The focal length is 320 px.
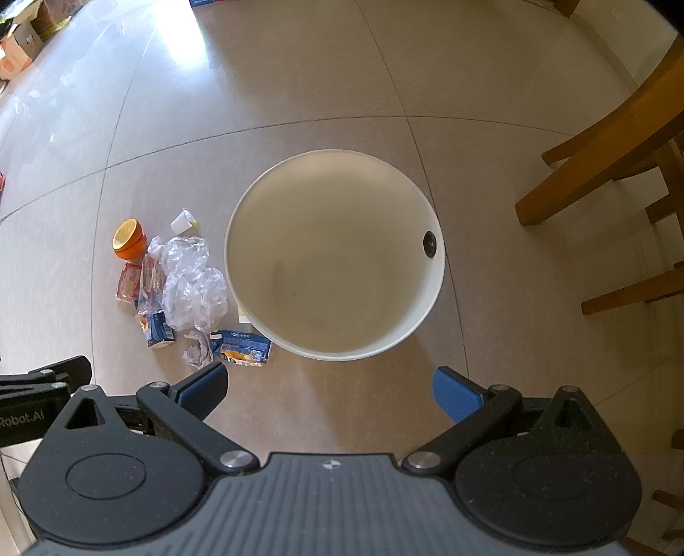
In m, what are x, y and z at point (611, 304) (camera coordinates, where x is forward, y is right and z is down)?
(0.518, 0.593, 0.026)

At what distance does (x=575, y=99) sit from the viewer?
75.7 centimetres

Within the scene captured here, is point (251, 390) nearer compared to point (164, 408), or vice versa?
point (164, 408)

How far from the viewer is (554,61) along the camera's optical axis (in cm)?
80.5

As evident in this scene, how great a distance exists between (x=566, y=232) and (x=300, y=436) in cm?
73.0

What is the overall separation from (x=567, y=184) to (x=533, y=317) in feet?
0.898

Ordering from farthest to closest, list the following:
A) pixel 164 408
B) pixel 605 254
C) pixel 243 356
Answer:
pixel 605 254 → pixel 243 356 → pixel 164 408

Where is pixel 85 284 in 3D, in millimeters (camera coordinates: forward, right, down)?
(514, -552, -18)

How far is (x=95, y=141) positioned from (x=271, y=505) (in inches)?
37.68

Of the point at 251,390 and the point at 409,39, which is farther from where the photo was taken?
the point at 409,39

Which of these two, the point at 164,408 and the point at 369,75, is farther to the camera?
the point at 369,75

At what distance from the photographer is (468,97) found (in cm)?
68.0

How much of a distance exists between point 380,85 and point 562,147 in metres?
0.479

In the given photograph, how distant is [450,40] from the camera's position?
0.745 meters

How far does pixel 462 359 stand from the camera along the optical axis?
540 millimetres

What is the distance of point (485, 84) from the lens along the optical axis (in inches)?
27.73

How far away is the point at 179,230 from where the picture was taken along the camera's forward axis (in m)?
0.552

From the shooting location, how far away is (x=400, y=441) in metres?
0.502

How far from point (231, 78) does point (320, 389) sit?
0.766 metres

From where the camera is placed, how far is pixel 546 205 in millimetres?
529

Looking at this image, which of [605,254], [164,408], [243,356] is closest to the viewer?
[164,408]

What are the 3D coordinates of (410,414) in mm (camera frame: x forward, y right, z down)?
(513, 114, 210)

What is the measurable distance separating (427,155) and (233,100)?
1.549 ft
